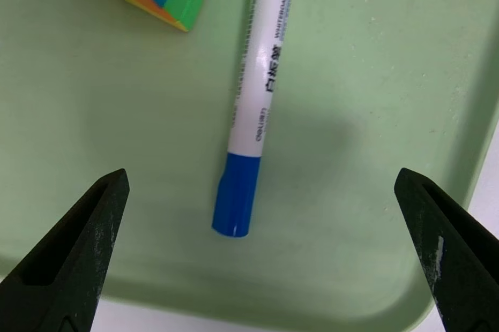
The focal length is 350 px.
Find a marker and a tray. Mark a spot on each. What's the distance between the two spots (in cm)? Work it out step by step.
Marker: pixel (262, 81), depth ≈ 14.6 cm
Tray: pixel (71, 92), depth ≈ 16.5 cm
Offset in the image plane ≈ 8.9 cm
Depth offset = 16.5 − 14.6 = 1.9 cm
Straight-line distance = √(offset in the image plane² + depth offset²) = √(8.9² + 1.9²) = 9.1 cm
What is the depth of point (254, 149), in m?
0.15
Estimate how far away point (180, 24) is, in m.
0.14
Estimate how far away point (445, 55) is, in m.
0.15
